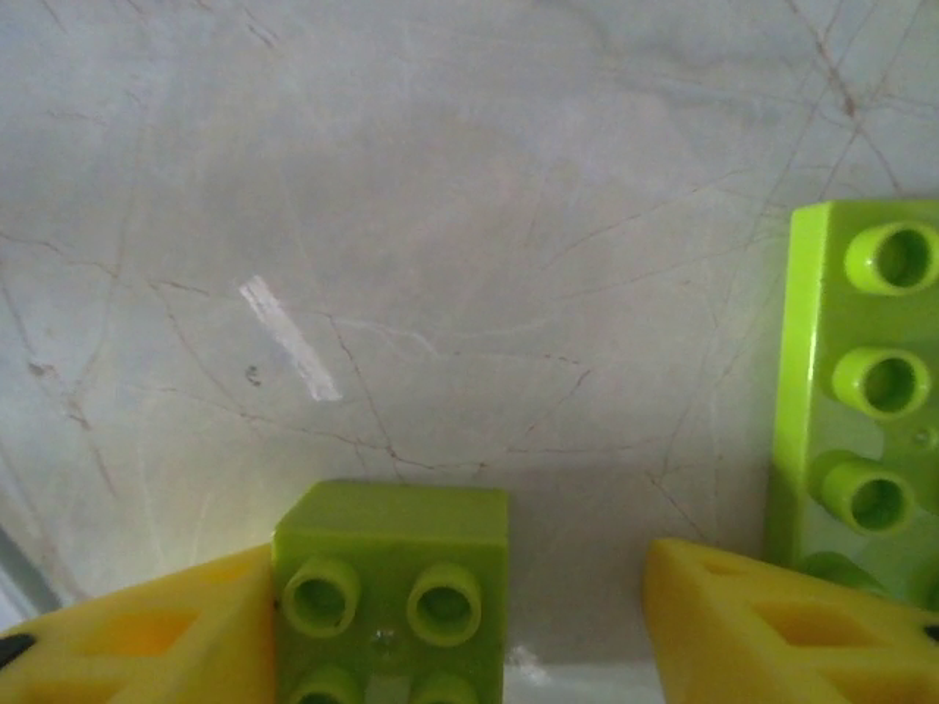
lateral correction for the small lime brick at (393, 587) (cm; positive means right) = -1
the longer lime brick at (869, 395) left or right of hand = right
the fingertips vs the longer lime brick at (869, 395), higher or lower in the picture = lower
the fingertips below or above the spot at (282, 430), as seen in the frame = below
